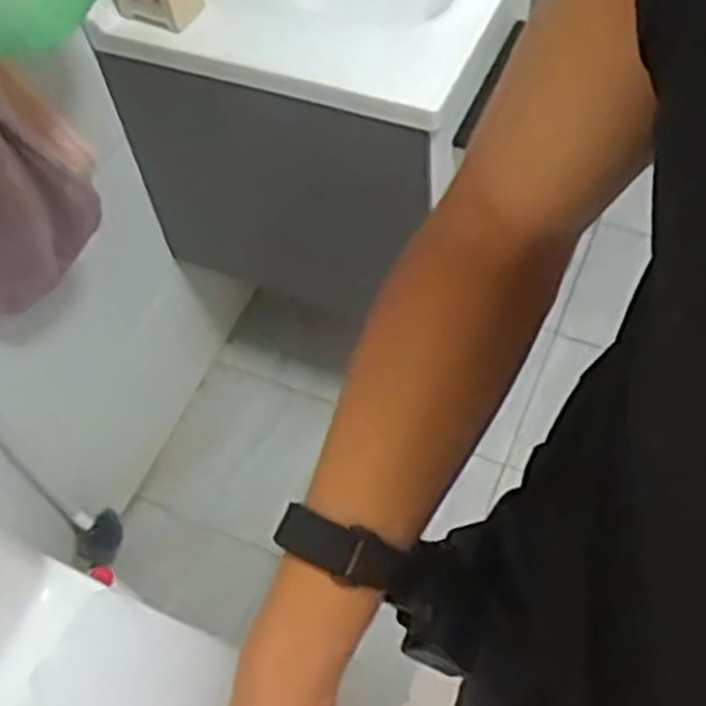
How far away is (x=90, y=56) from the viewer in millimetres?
1110

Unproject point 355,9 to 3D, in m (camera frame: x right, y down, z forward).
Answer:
(0.004, -0.539, 1.409)

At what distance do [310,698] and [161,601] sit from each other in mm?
1255

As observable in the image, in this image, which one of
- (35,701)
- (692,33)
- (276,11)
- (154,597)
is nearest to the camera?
(692,33)

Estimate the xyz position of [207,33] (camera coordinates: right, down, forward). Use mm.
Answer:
(-178, -389, 1093)

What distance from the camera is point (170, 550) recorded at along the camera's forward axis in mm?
1644

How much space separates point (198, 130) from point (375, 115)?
38.1 cm

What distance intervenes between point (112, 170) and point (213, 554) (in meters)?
0.719

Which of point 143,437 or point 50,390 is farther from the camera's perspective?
point 143,437

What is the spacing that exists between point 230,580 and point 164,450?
27.6 cm

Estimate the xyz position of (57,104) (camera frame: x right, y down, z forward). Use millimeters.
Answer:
(-380, -319, 1159)

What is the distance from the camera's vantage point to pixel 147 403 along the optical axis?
5.541 ft

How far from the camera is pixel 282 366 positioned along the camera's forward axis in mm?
1845

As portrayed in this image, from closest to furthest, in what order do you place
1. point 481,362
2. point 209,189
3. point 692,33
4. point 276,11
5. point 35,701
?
point 692,33, point 481,362, point 35,701, point 276,11, point 209,189

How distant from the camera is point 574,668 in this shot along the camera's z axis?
40.7 cm

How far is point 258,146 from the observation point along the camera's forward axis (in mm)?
1362

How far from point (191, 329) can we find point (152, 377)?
0.368 feet

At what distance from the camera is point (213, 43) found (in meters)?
1.088

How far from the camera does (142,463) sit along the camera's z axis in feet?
5.692

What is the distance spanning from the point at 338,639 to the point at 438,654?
0.156 feet

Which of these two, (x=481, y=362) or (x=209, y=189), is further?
(x=209, y=189)

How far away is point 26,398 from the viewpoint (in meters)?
1.494
